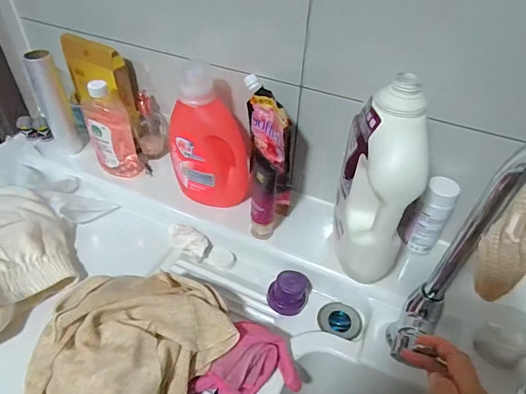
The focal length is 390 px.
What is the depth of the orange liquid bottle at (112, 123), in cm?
71.6
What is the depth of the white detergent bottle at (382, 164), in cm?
49.4
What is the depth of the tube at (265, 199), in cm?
61.3
